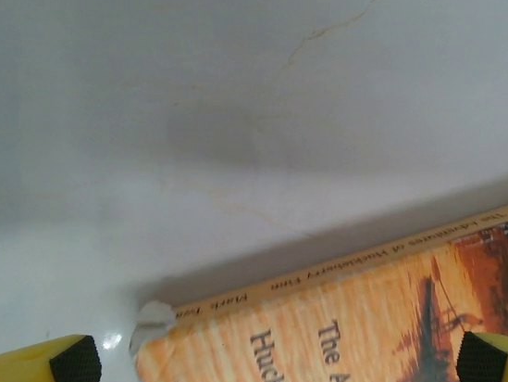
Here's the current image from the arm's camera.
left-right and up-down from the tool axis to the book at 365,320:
right: 0.032 m, down: 0.020 m
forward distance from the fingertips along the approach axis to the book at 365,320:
0.035 m
